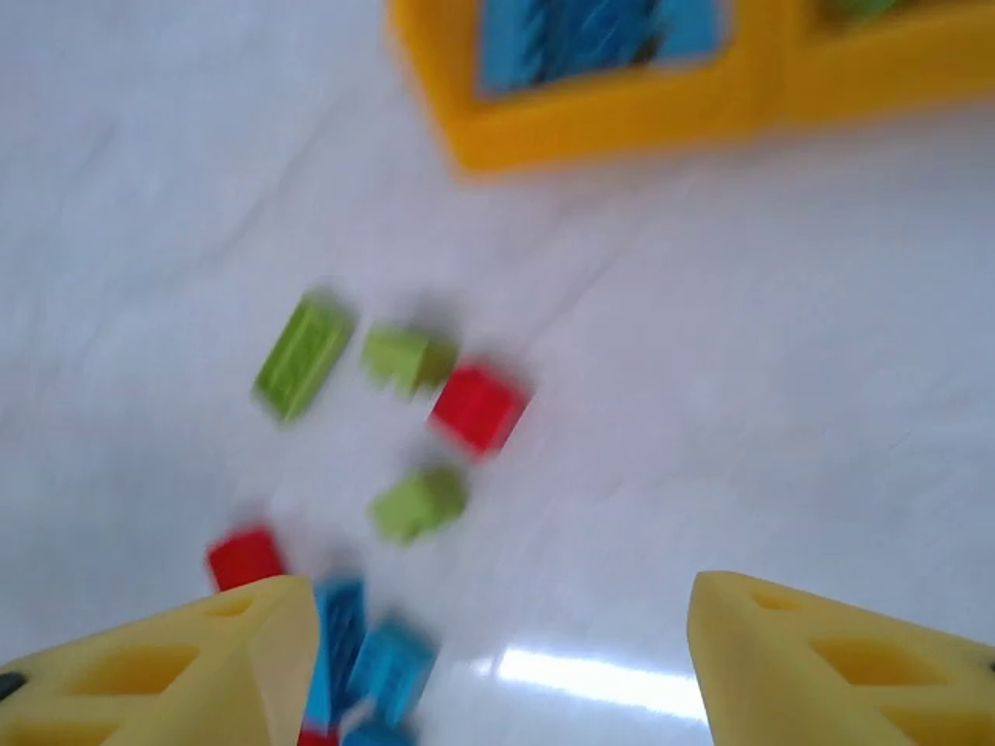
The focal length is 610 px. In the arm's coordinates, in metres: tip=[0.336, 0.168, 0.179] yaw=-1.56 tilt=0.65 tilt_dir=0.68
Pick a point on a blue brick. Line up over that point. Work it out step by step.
Blue brick: at (395, 659)
Where the gripper would land: (680, 474)
Offset right in the image: about -0.130 m
Offset up in the image: about -0.091 m
Image right, in the arm's axes = (cos(yaw), sin(yaw)) = (cos(-1.56), sin(-1.56)) = (0.011, -1.000)
Image up, in the arm's axes = (-sin(yaw), cos(yaw)) = (1.000, 0.011)
Move = offset right * image right + offset up * image up = -0.130 * (0.011, -1.000) + (-0.091) * (1.000, 0.011) = (-0.092, 0.129) m
New position = tip + move = (0.336, 0.168) + (-0.092, 0.129) = (0.244, 0.297) m
Distance to move = sqrt((-0.092)^2 + 0.129^2) = 0.158 m
Lined up to begin with (within 0.02 m)? 0.158 >= 0.02, so no
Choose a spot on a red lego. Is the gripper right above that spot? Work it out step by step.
Red lego: at (478, 407)
Where the gripper would land: (680, 474)
Offset right in the image: about -0.082 m
Offset up in the image: about 0.028 m
Image right, in the arm's axes = (cos(yaw), sin(yaw)) = (cos(-1.56), sin(-1.56)) = (0.011, -1.000)
Image up, in the arm's axes = (-sin(yaw), cos(yaw)) = (1.000, 0.011)
Move = offset right * image right + offset up * image up = -0.082 * (0.011, -1.000) + 0.028 * (1.000, 0.011) = (0.027, 0.082) m
New position = tip + move = (0.336, 0.168) + (0.027, 0.082) = (0.363, 0.250) m
Distance to move = sqrt(0.027^2 + 0.082^2) = 0.086 m
Lined up (within 0.02 m)? 0.086 >= 0.02, so no
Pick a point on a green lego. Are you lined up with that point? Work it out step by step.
Green lego: at (316, 334)
Where the gripper would land: (680, 474)
Offset right in the image: about -0.180 m
Offset up in the image: about 0.066 m
Image right, in the arm's axes = (cos(yaw), sin(yaw)) = (cos(-1.56), sin(-1.56)) = (0.011, -1.000)
Image up, in the arm's axes = (-sin(yaw), cos(yaw)) = (1.000, 0.011)
Move = offset right * image right + offset up * image up = -0.180 * (0.011, -1.000) + 0.066 * (1.000, 0.011) = (0.064, 0.181) m
New position = tip + move = (0.336, 0.168) + (0.064, 0.181) = (0.400, 0.349) m
Distance to move = sqrt(0.064^2 + 0.181^2) = 0.192 m
Lined up (within 0.02 m)? 0.192 >= 0.02, so no
